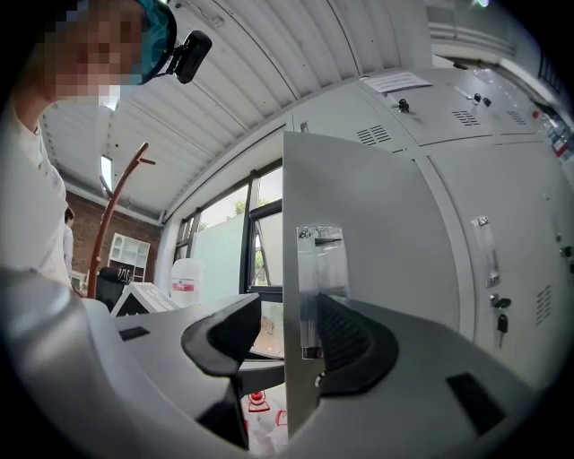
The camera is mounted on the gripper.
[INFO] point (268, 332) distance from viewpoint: 106 centimeters
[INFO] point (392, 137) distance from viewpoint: 22 centimeters
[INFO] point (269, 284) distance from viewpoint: 125 centimeters
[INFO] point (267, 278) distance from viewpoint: 127 centimeters
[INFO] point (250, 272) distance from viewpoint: 127 centimeters
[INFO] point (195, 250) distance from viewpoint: 214 centimeters
